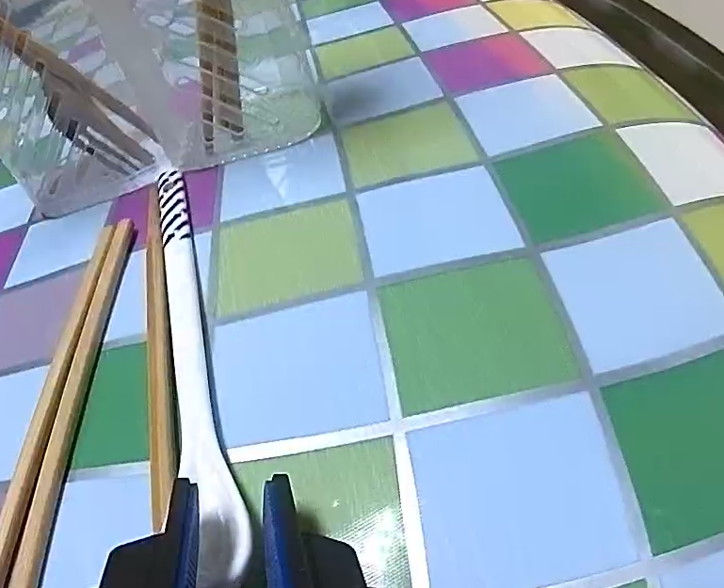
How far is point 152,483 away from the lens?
137mm

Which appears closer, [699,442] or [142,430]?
[699,442]

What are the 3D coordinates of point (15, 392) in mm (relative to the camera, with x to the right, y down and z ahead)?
(-117, 33, 170)

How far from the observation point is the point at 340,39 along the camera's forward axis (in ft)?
0.994

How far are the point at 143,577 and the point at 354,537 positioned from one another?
55 mm

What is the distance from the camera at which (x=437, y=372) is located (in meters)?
0.148

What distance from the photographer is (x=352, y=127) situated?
237mm

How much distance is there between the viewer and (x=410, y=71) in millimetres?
260

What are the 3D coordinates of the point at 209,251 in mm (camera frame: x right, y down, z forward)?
(-53, -15, 200)

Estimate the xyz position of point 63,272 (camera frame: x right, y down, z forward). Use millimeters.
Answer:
(-119, -11, 212)

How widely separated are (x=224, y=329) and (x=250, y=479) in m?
0.052

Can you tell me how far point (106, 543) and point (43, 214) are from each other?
0.178m

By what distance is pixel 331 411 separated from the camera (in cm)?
14.6

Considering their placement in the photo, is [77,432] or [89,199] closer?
[77,432]

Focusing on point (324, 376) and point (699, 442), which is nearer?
point (699, 442)

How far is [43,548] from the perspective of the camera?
0.127m

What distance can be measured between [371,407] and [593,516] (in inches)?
2.44

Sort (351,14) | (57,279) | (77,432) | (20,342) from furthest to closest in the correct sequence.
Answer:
(351,14) > (57,279) > (20,342) > (77,432)

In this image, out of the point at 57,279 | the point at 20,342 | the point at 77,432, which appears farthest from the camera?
the point at 57,279

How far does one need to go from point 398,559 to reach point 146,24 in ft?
0.663

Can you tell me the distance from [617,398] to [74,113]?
224 millimetres

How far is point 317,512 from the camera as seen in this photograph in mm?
127

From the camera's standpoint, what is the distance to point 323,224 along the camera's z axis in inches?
7.80
